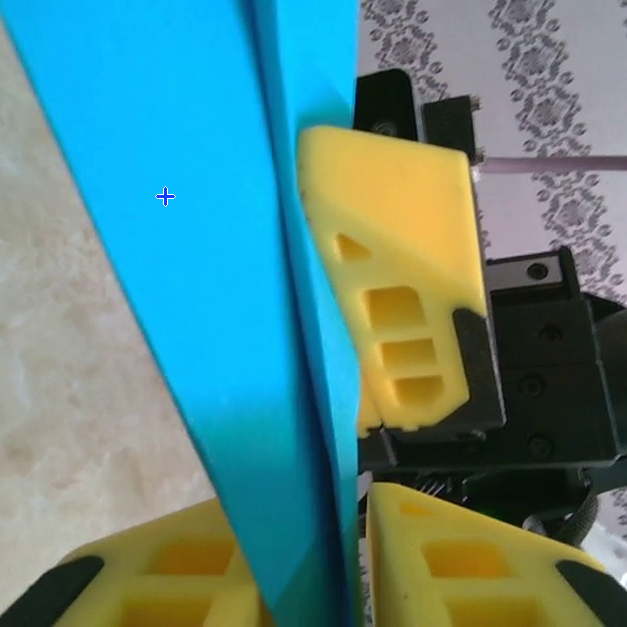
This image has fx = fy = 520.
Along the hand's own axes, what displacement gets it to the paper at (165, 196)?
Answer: Left: 1.6 cm, up: 6.1 cm, back: 2.1 cm
